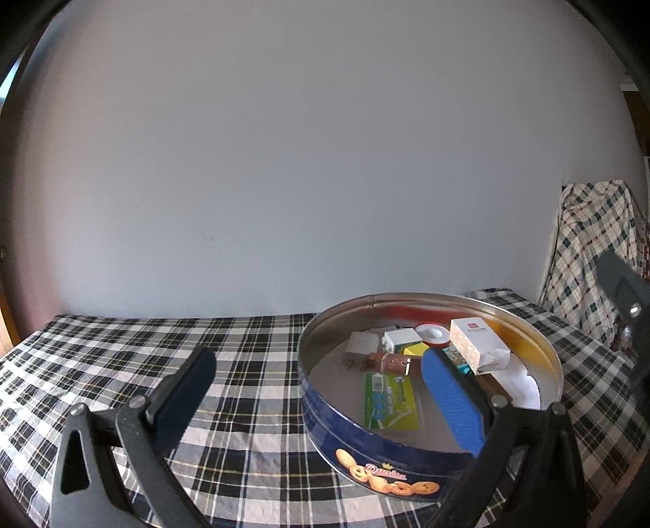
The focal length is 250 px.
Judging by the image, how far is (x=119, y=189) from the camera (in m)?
0.337

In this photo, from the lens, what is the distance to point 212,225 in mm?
379

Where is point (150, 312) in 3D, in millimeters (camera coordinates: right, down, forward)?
(-326, 66, 404)

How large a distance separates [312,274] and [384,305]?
5.48 inches

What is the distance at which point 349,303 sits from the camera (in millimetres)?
308

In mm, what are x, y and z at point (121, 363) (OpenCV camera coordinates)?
(-282, 123, 260)

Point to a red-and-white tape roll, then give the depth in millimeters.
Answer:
[432, 332], 292 millimeters

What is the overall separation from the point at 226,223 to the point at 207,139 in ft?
0.495

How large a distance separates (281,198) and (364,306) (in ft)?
0.685

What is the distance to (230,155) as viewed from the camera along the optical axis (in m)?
0.349

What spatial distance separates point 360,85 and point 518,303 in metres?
0.527

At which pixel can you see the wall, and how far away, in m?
[284, 162], 0.361 m

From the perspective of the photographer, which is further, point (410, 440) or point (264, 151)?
point (264, 151)

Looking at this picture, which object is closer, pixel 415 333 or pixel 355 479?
pixel 355 479

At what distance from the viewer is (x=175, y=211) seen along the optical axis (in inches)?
14.35

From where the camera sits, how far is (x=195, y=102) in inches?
12.21

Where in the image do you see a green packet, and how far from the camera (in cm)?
(390,401), 17.9 cm

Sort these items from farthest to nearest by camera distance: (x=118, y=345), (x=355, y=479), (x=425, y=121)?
(x=425, y=121) → (x=118, y=345) → (x=355, y=479)

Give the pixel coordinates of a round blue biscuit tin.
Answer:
(381, 459)

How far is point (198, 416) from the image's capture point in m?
0.197

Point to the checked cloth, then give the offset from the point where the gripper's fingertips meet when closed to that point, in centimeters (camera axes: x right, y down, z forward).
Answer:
[122,345], offset (-31.9, 7.5, 17.2)

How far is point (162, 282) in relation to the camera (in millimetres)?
393

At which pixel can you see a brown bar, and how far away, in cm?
[386, 363], 21.0 cm
